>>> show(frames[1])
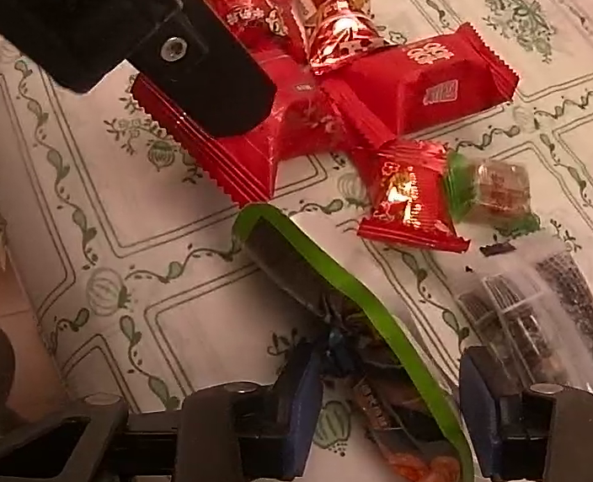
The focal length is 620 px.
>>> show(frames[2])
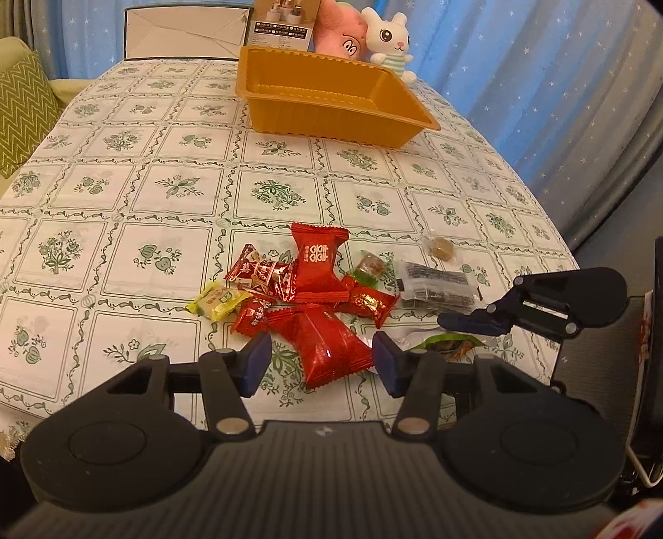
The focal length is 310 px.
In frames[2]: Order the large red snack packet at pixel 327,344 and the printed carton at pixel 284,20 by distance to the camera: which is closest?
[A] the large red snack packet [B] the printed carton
A
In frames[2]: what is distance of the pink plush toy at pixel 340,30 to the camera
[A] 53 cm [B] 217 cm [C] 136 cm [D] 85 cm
A
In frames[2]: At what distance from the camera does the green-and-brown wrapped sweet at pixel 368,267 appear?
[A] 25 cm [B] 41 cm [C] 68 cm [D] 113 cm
A
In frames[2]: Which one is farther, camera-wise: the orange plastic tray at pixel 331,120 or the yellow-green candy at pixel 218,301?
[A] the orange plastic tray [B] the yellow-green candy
A
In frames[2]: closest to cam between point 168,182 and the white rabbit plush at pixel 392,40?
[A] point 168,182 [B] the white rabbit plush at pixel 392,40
A
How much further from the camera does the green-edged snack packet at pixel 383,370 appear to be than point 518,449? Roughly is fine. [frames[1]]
6 cm
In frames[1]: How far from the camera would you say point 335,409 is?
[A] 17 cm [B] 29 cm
A
